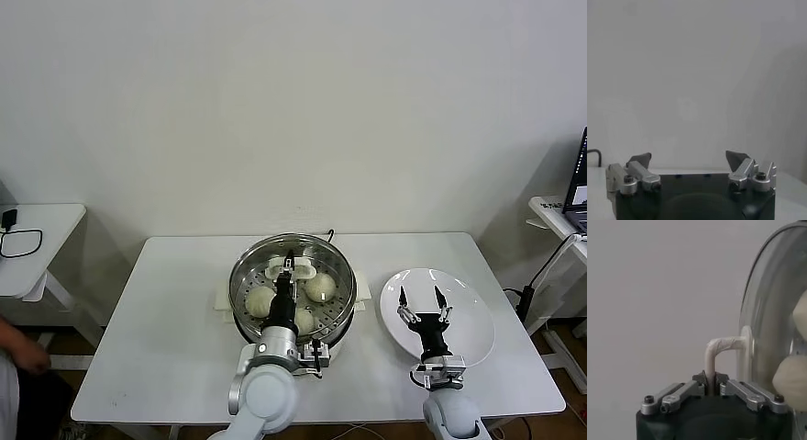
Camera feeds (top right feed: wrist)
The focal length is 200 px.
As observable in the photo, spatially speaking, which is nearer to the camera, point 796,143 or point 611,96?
point 611,96

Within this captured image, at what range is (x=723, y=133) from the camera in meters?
0.582

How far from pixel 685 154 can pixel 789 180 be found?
279 millimetres

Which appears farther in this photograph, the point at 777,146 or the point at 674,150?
the point at 777,146

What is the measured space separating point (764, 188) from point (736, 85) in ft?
1.501

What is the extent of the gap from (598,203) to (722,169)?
0.343m

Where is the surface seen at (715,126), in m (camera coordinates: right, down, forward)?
(0.049, 0.047, 0.575)

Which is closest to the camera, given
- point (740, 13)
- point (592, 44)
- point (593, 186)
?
point (593, 186)

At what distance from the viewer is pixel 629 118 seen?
1.711 feet

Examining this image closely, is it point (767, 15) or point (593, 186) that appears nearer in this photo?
point (593, 186)

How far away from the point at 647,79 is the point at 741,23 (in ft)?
0.990

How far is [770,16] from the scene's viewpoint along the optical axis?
592mm

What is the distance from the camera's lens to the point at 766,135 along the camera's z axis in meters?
0.612

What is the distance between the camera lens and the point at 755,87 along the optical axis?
1.956 ft

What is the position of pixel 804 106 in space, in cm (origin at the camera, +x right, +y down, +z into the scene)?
(32.5, -1.1, 63.5)

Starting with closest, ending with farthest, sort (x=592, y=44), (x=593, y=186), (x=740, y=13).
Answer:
1. (x=593, y=186)
2. (x=592, y=44)
3. (x=740, y=13)

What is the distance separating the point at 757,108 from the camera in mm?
601

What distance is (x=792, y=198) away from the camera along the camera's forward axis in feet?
1.420

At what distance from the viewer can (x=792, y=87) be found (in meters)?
0.623

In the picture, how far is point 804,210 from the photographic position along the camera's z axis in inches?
13.54

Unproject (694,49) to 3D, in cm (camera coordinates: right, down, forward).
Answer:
(-0.8, -16.2, 55.0)

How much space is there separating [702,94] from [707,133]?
4.33 inches

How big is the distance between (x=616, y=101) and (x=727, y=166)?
35.2 cm
